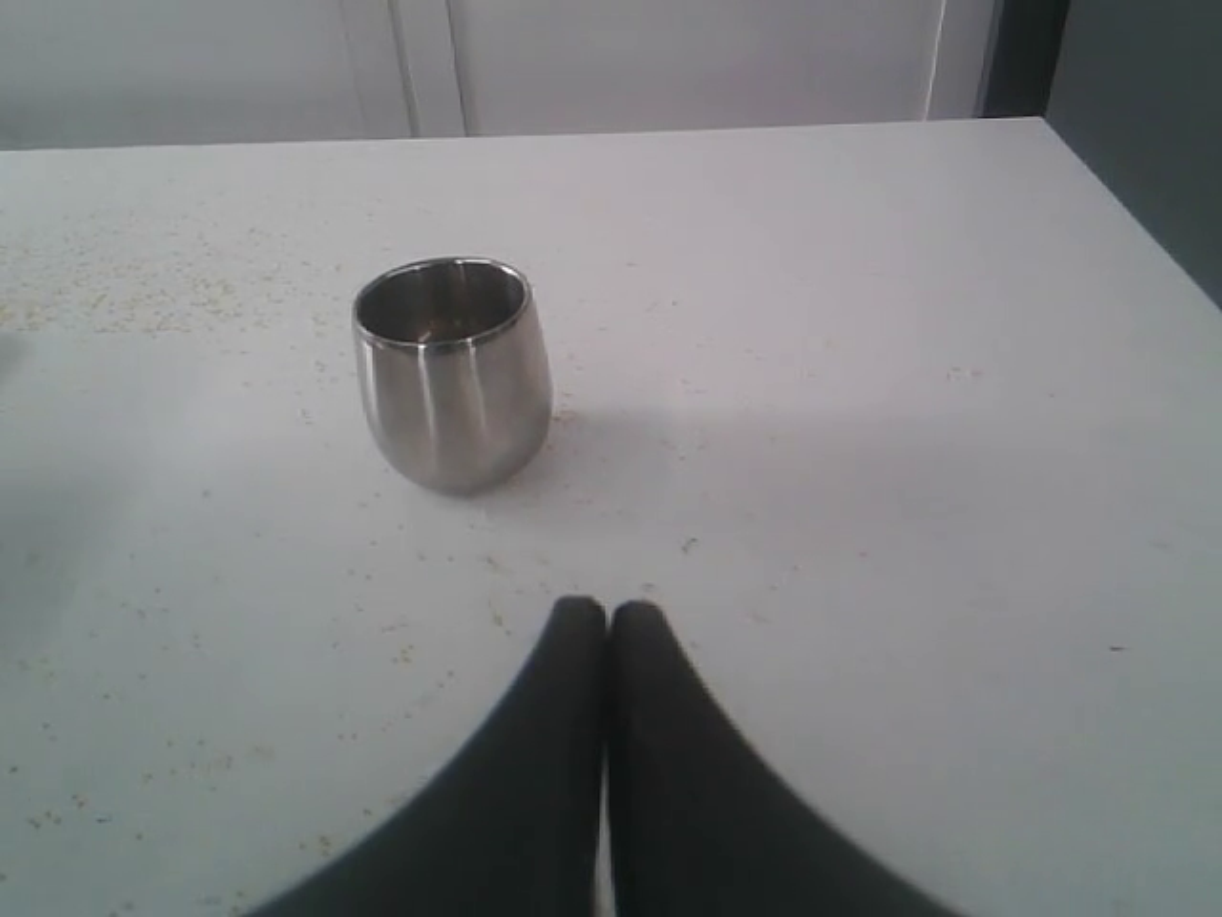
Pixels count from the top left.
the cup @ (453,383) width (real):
2.9 inches
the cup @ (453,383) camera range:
13.9 inches
